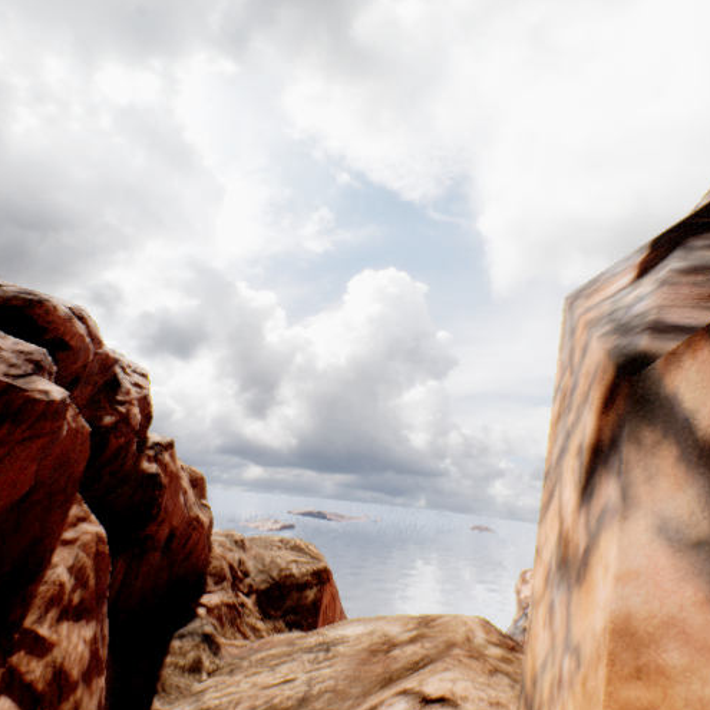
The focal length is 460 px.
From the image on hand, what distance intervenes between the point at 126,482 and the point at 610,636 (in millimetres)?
16515

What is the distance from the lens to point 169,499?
18.0m

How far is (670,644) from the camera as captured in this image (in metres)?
2.39

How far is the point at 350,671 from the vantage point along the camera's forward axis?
38.7 feet

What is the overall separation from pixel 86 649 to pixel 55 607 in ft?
4.01

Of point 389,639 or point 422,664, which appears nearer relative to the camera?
point 422,664

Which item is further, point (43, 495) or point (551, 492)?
point (43, 495)

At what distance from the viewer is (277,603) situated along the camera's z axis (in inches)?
901

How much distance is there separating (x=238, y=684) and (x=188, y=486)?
11.2 m

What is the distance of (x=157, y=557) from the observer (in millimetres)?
17755

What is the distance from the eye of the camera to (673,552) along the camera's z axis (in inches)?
103

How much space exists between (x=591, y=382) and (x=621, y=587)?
2.48 m

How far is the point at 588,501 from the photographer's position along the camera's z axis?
3986mm

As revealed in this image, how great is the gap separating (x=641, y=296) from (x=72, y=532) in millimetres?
12516

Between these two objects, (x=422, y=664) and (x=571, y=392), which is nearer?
(x=571, y=392)

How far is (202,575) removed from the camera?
20512 millimetres

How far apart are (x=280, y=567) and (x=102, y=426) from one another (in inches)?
560

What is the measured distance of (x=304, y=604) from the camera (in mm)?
23078

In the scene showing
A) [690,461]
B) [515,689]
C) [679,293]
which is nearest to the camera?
[690,461]

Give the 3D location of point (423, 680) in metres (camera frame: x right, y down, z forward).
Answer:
(1.40, 6.84, 10.28)

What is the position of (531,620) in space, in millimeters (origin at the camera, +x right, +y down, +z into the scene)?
(1871, 2837, 5279)

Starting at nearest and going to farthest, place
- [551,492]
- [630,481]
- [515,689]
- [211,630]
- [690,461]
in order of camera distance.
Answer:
[690,461]
[630,481]
[551,492]
[515,689]
[211,630]

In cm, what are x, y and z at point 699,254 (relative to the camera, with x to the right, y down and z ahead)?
(405, -121, 565)
